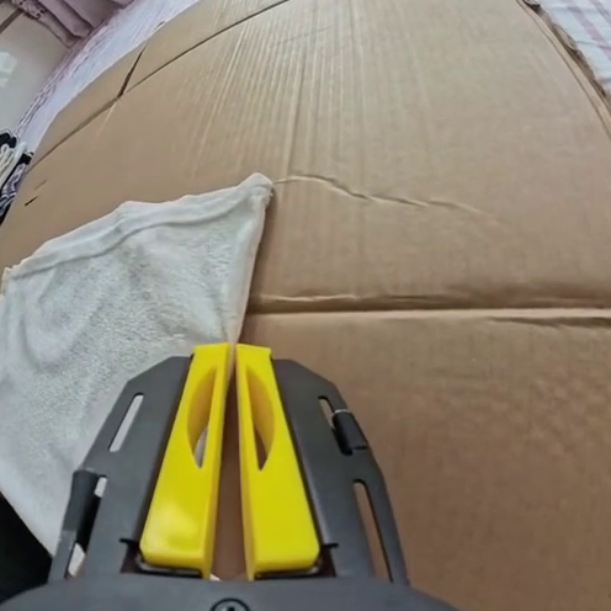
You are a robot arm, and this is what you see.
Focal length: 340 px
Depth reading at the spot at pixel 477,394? Around 40.3 cm.
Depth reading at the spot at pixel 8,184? Around 212.8 cm.
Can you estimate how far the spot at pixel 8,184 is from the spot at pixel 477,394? Around 344.5 cm.
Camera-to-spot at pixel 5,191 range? Around 210.5 cm.
